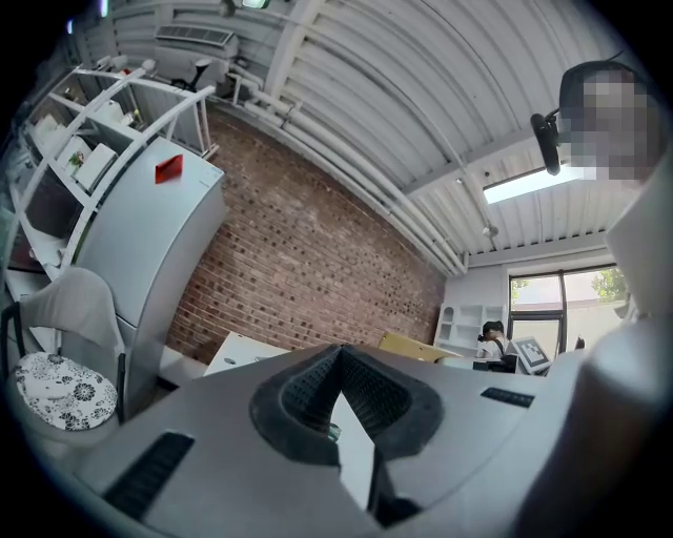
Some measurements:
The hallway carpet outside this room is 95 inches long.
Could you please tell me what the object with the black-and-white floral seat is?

It is a chair.

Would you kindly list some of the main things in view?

Gripper, chair, shelves, cabinet, brick wall, window, people, ceiling light

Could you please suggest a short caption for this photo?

Fisheye gripper view of a brick-walled workspace

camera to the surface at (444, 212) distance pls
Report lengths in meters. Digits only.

2.00

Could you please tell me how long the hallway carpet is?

The hallway carpet is 95 inches long.

